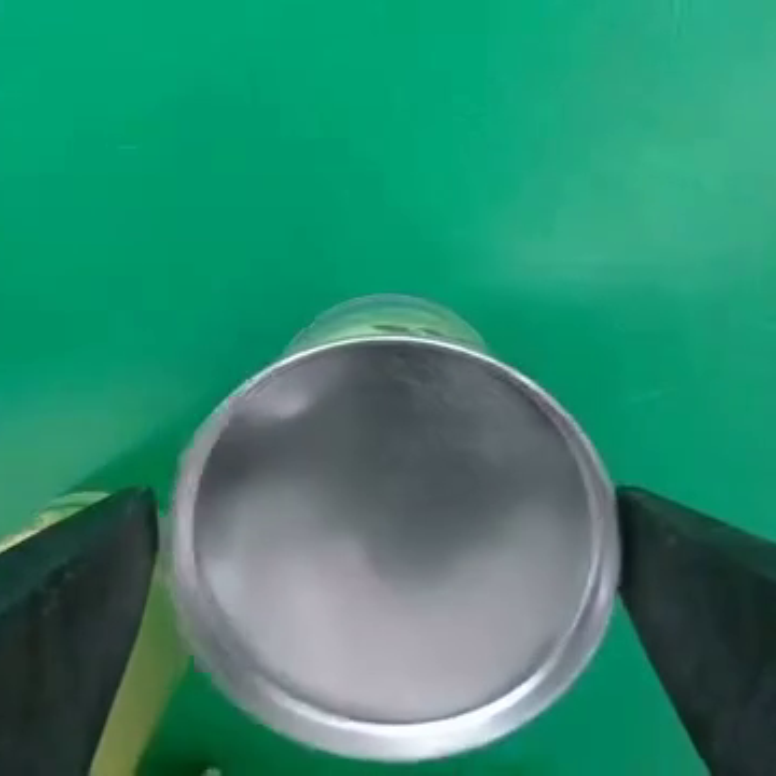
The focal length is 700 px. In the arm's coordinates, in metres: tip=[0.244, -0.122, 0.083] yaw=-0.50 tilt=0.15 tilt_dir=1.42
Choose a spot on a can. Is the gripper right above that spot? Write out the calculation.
Can: pixel (393, 496)
Where the gripper would land: (385, 516)
Offset right in the image: about 0.002 m
Offset up in the image: about 0.003 m
Image right, in the arm's axes = (cos(yaw), sin(yaw)) = (cos(-0.50), sin(-0.50)) = (0.878, -0.479)
Image up, in the arm's axes = (-sin(yaw), cos(yaw)) = (0.479, 0.878)
Move = offset right * image right + offset up * image up = 0.002 * (0.878, -0.479) + 0.003 * (0.479, 0.878) = (0.003, 0.002) m
Goal = tip + move = (0.244, -0.122) + (0.003, 0.002) = (0.247, -0.120) m
Distance to move = sqrt(0.003^2 + 0.002^2) = 0.004 m
Lined up (within 0.02 m)? 0.004 < 0.02, so yes
